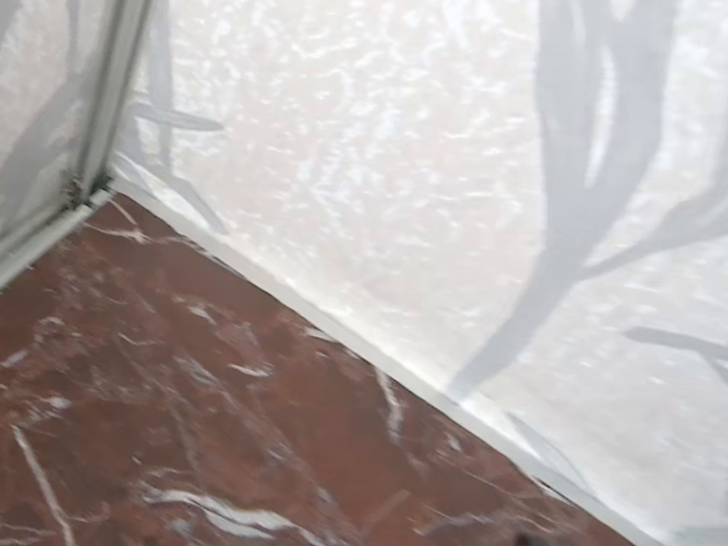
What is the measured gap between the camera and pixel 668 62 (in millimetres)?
434

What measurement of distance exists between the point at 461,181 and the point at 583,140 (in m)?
0.08

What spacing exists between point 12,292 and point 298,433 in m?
0.23

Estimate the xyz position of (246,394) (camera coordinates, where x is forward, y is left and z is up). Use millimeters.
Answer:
(466, 90, -85)

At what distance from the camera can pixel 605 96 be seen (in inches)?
17.75

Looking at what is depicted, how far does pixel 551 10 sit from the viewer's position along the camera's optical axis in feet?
1.41

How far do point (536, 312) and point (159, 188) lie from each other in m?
0.34

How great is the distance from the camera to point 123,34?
1.522 ft

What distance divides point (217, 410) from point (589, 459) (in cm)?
32.8

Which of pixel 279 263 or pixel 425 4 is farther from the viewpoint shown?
pixel 279 263

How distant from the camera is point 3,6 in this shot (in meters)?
0.34

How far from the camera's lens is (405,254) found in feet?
1.78

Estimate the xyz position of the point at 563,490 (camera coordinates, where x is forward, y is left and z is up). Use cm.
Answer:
(58.9, -15.1, -16.4)

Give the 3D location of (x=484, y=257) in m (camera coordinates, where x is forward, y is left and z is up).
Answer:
(0.529, -0.086, 0.013)

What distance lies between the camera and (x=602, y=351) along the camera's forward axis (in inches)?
21.57

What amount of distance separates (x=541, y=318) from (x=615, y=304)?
51 mm

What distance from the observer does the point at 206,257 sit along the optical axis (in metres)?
0.54

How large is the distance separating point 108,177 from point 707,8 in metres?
0.46

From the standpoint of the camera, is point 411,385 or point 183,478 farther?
point 411,385

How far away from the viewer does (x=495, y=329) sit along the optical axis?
56.0 cm

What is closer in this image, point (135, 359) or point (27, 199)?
point (135, 359)

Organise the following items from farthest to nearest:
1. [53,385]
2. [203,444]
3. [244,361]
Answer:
[244,361] → [203,444] → [53,385]

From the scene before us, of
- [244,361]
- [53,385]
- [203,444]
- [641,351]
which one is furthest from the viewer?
[641,351]
